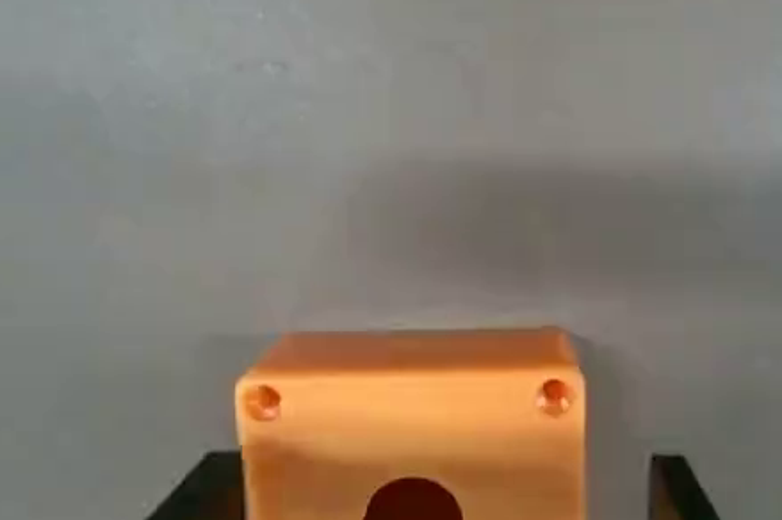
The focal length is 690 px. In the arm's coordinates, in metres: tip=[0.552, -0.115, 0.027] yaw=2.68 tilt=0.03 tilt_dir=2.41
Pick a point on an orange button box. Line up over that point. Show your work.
Orange button box: pixel (414, 490)
Where the gripper would land: (451, 465)
Error right in the image ≈ -0.009 m
Error up in the image ≈ -0.005 m
Image right, in the arm's axes = (cos(yaw), sin(yaw)) = (cos(2.68), sin(2.68)) = (-0.895, 0.445)
Image up, in the arm's axes = (-sin(yaw), cos(yaw)) = (-0.445, -0.895)
Move = error right × image right + error up × image up = -0.009 × (-0.895, 0.445) + (-0.005) × (-0.445, -0.895) = (0.010, 0.000) m
New position = tip + move = (0.552, -0.115) + (0.010, 0.000) = (0.562, -0.115) m
Length of the move = √(0.010² + 0.000²) = 0.010 m
Lined up before the move (within 0.02 m)? 0.010 < 0.02, so yes
